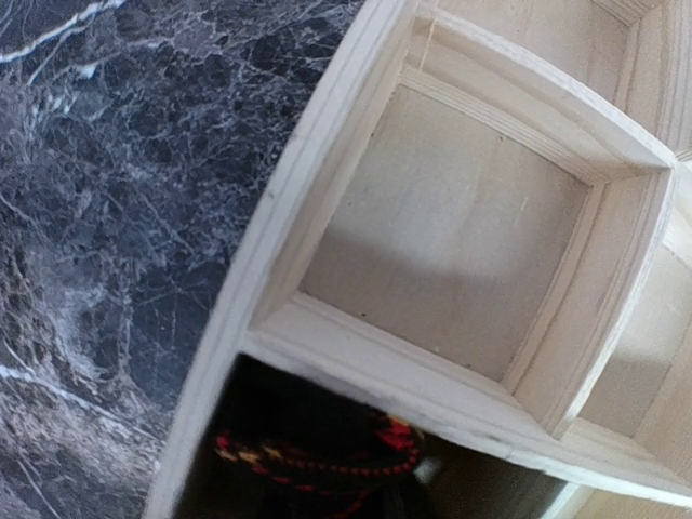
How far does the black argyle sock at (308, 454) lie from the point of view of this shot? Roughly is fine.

about 68 millimeters

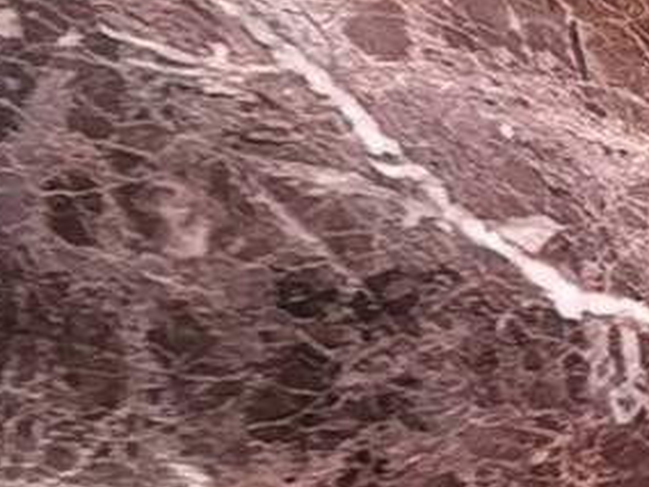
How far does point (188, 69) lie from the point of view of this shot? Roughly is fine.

about 184 millimeters

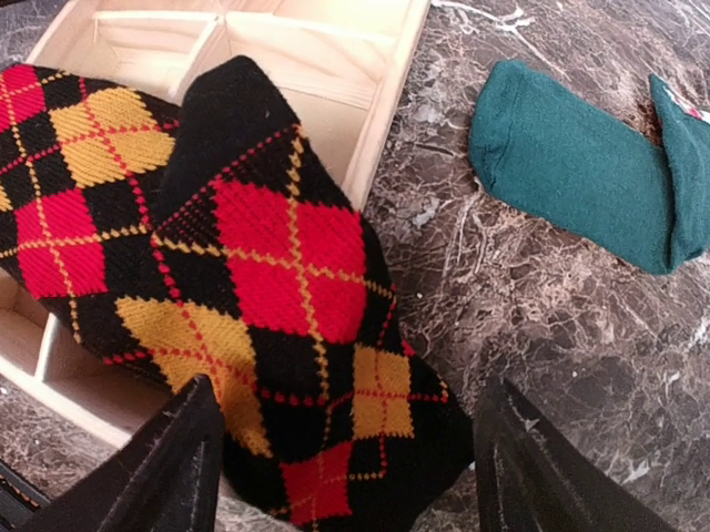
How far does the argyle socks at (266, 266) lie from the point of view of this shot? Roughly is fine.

about 84 millimeters

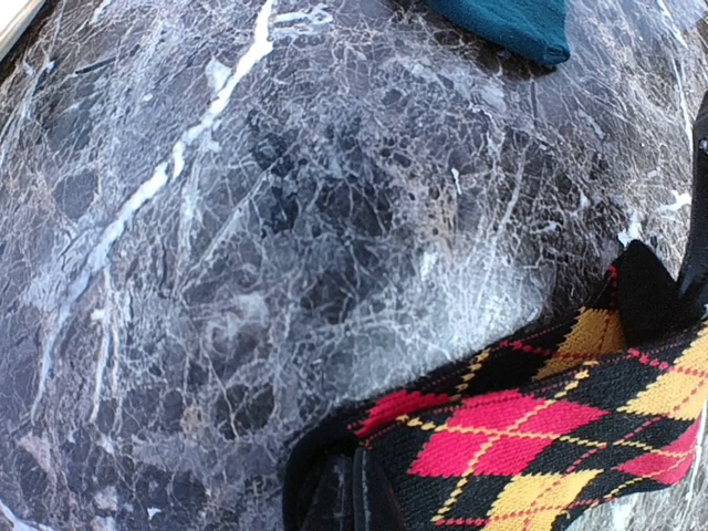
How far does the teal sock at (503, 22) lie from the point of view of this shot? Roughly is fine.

about 113 millimeters

